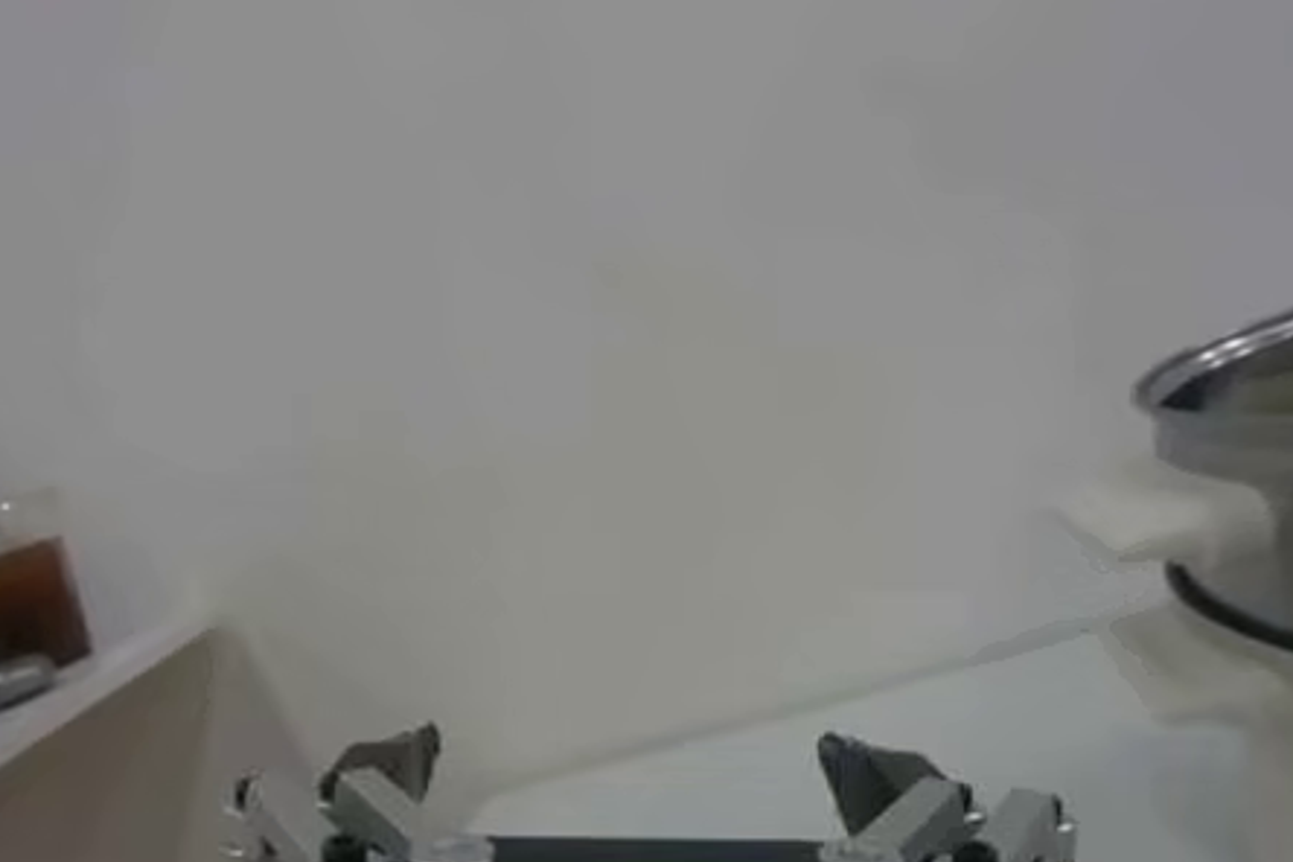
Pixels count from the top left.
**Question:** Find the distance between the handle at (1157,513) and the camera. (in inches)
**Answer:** around 11.7 in

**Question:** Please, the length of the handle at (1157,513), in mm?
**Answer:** around 68 mm

